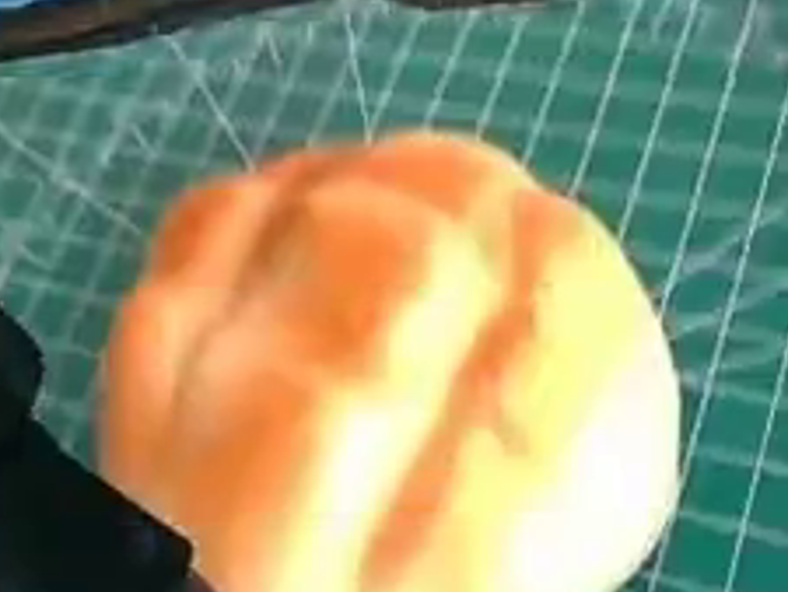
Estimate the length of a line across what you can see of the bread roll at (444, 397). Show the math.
Physical size ≈ 7.6 cm
Edges: (99, 397), (677, 397)
Apparent size = 677 - 99 = 578 px
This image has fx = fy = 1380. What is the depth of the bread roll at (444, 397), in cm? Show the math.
Distance from the camera = focal length * physical size / apparent size = 1380 * 7.6 / 578 = 18.1 cm
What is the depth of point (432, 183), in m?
0.18
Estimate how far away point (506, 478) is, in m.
0.17
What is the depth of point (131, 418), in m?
0.18
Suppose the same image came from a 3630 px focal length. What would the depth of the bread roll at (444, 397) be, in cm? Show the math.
Distance from the camera = focal length * physical size / apparent size = 3630 * 7.6 / 578 = 47.7 cm
